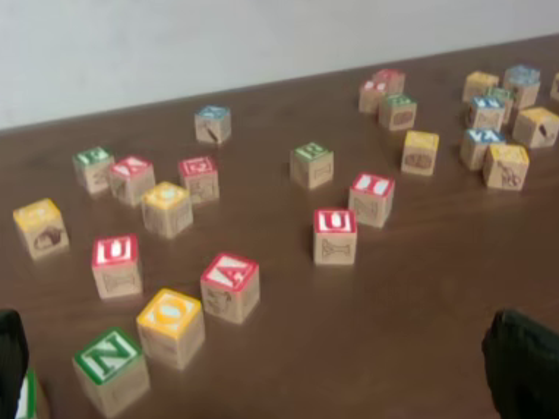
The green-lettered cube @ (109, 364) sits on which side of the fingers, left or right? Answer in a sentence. The green-lettered cube @ (109, 364) lies to the gripper's left.
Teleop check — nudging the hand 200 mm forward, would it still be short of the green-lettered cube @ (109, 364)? no
